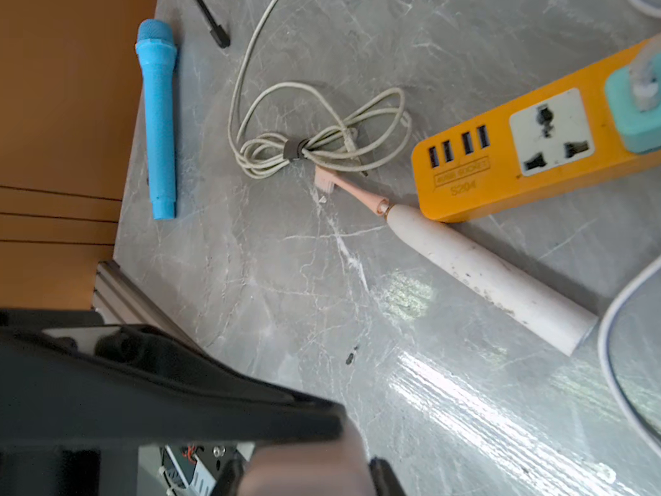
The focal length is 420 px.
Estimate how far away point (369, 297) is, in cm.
32.9
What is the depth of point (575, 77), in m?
0.21
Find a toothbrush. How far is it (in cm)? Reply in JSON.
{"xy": [542, 310], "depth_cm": 22.6}
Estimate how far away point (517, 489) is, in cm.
25.0
